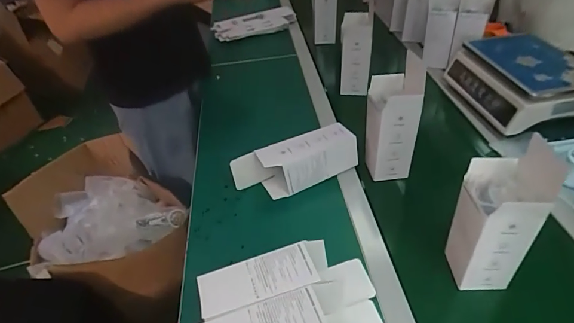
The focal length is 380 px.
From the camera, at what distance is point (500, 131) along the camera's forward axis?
845 mm

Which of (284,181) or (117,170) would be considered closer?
(284,181)

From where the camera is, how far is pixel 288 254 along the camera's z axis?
561 mm

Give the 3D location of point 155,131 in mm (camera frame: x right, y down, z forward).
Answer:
(-358, -80, 1042)

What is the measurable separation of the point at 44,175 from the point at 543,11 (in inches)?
64.84

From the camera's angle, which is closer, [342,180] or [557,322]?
[557,322]

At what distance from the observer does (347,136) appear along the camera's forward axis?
784mm

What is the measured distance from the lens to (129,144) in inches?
50.62

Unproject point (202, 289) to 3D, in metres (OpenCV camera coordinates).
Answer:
(-0.117, 0.177, 0.526)

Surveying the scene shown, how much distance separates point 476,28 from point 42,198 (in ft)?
4.595

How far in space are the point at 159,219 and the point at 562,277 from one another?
3.215 feet

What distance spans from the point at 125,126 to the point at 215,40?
19.11 inches

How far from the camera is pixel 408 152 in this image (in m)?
0.735

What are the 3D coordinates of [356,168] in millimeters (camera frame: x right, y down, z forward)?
(144, 14, 785)

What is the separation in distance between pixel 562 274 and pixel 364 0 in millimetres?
1397

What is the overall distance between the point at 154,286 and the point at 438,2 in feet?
3.662

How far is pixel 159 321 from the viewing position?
101.0cm

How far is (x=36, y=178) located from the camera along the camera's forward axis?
4.077ft

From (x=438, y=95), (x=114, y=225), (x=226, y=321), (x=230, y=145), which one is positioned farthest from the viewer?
(x=230, y=145)

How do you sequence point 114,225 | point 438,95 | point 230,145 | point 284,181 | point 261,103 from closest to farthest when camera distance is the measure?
point 284,181 → point 438,95 → point 114,225 → point 261,103 → point 230,145

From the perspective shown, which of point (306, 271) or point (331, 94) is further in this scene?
point (331, 94)

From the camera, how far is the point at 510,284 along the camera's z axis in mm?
559

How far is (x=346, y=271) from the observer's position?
601 millimetres
